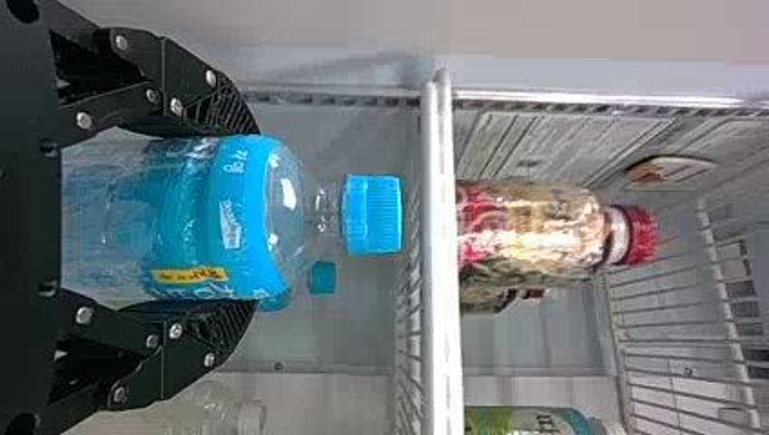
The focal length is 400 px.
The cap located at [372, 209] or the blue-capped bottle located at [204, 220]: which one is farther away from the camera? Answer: cap
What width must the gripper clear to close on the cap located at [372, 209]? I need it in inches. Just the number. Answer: 0.9
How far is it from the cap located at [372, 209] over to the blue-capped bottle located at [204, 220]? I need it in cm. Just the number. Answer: 6.2
